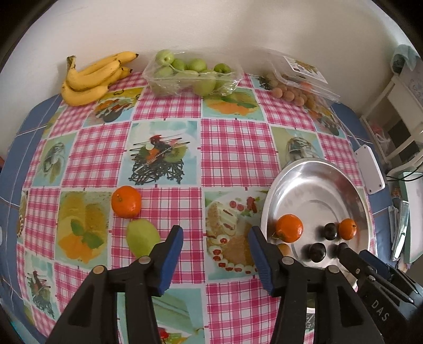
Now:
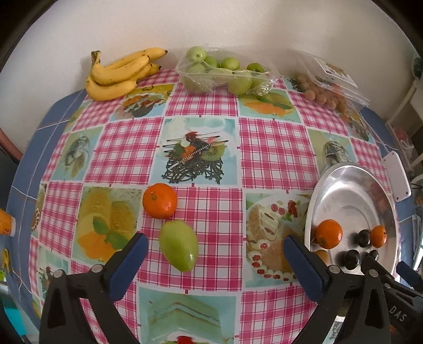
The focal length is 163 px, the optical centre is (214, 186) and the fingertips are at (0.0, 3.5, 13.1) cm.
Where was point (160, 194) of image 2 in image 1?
[125, 196]
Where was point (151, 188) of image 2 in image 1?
[117, 190]
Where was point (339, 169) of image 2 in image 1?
[301, 165]
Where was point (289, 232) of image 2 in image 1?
[249, 227]
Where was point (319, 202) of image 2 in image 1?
[279, 197]
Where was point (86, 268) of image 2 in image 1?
[67, 268]
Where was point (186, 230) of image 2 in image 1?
[149, 228]
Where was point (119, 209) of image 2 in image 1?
[93, 211]
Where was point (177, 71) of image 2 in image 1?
[144, 76]
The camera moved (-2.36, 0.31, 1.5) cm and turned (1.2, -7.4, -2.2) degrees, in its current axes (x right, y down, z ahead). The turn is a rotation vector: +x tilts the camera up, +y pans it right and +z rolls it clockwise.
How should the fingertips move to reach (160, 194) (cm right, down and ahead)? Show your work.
Match in image 1: (125, 196)
Lens distortion: too large to triangulate
Depth by eye: about 16.0 cm
Right of the camera: about -5.5 cm
Down from the camera: about 0.9 cm
From the fingertips = (right, down, depth) - fingertips = (-5.5, 0.9, 16.0) - (0.0, 3.5, 13.1) = (-5.5, -2.6, 2.9) cm
Between the fingers? no
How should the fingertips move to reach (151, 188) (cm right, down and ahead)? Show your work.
Match in image 1: (117, 190)
Lens distortion: too large to triangulate
Depth by eye: about 16.4 cm
Right of the camera: about -6.7 cm
Down from the camera: about 0.2 cm
From the fingertips = (right, down, depth) - fingertips = (-6.7, 0.2, 16.4) - (0.0, 3.5, 13.1) = (-6.7, -3.3, 3.3) cm
Between the fingers? no
